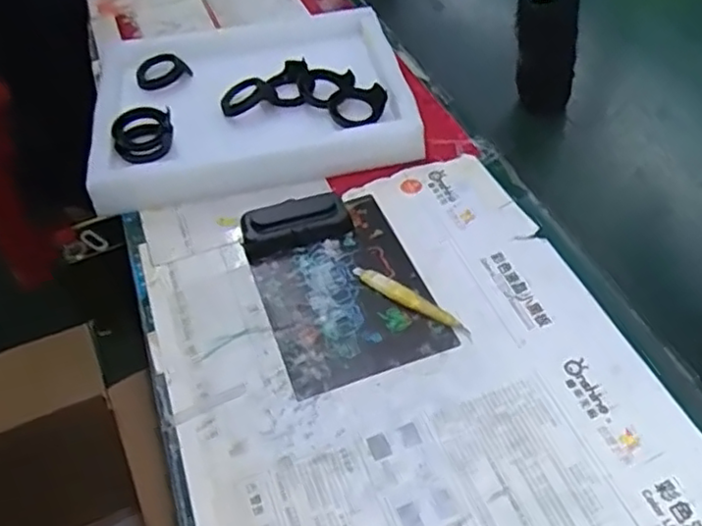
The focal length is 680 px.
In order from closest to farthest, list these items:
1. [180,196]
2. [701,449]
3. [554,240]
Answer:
[701,449], [554,240], [180,196]

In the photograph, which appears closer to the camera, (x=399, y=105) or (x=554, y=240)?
(x=554, y=240)

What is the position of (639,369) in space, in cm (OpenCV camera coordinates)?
(23.3, 8.6, 54.1)

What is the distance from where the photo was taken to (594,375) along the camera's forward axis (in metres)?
0.542

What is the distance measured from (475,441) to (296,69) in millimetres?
505

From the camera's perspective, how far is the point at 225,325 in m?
0.612

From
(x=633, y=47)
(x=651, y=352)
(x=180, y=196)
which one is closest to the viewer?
(x=651, y=352)

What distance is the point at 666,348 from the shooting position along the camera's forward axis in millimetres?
548

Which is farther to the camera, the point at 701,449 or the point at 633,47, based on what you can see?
the point at 633,47

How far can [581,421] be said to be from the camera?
0.516 m

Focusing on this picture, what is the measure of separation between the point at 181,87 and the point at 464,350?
51.1 cm

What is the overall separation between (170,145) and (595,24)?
0.881 m

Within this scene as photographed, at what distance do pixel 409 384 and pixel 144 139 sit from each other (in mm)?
425

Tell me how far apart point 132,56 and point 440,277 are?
1.747 feet

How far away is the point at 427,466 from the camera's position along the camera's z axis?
50.3 centimetres

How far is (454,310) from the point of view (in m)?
0.597

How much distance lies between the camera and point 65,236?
1520 mm

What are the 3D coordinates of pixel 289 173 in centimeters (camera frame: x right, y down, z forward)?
(-6.6, -9.6, 72.7)

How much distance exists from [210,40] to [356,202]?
1.214 ft

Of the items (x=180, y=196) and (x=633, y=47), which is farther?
(x=633, y=47)

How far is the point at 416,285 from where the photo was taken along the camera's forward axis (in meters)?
0.629

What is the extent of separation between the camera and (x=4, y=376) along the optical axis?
1.125 metres

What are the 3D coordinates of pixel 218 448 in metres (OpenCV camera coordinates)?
(-0.102, 0.143, 0.527)
